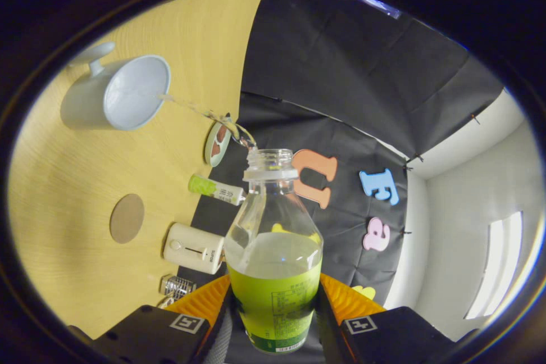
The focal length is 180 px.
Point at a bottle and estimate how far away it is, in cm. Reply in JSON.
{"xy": [274, 241], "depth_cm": 9.5}
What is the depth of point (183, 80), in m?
0.254
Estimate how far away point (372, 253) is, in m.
1.023
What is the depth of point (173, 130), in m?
0.331
